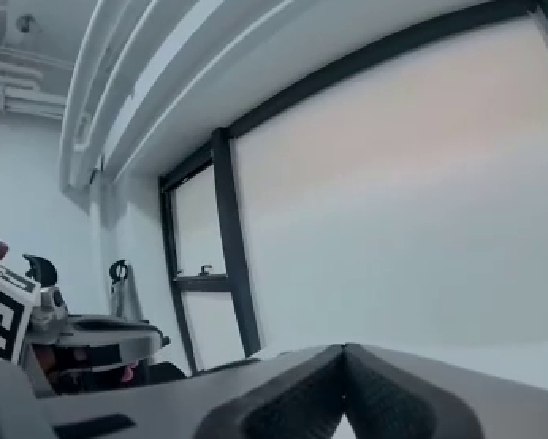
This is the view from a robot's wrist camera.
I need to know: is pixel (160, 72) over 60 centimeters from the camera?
yes
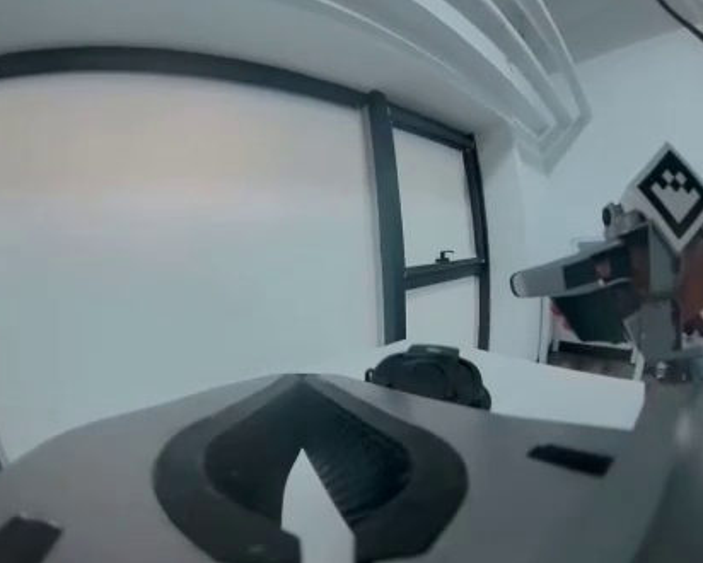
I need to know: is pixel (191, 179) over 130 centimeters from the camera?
no
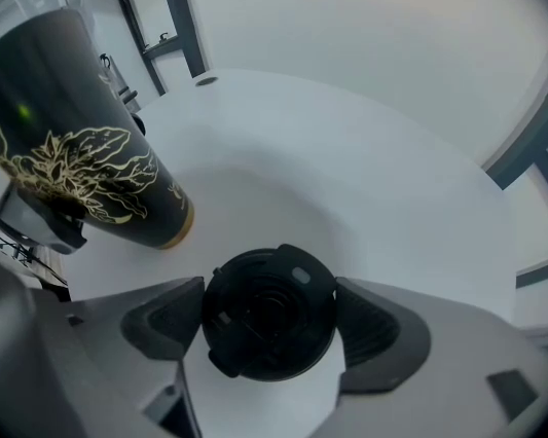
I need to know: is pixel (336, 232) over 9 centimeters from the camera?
yes
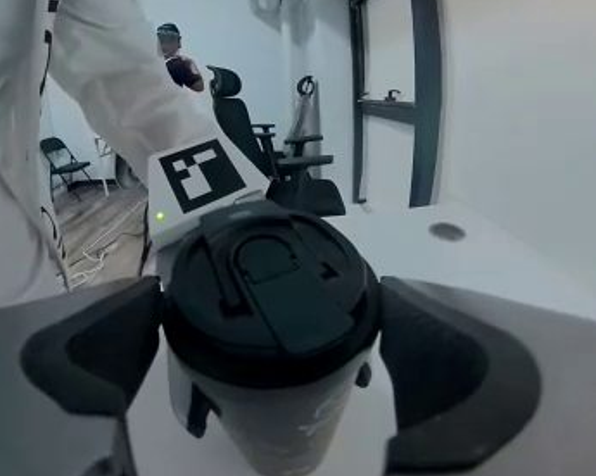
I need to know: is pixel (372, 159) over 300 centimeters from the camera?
no
